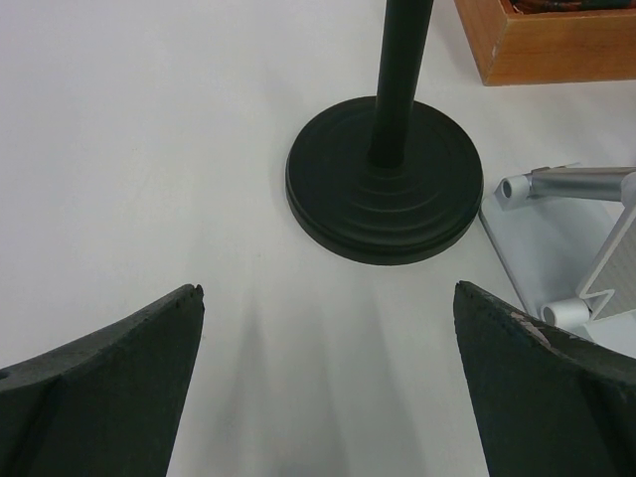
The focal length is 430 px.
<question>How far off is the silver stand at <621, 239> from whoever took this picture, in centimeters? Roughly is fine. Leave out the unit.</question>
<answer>14</answer>
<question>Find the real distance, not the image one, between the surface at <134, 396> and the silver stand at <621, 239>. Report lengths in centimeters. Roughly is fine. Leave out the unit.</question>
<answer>15</answer>
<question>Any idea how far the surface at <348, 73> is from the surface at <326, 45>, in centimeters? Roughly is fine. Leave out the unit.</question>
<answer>3</answer>
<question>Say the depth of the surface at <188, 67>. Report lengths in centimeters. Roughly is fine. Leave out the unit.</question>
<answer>31</answer>
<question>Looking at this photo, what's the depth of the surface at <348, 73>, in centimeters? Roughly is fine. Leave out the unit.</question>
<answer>30</answer>
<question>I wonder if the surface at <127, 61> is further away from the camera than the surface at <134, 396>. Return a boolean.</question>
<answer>true</answer>
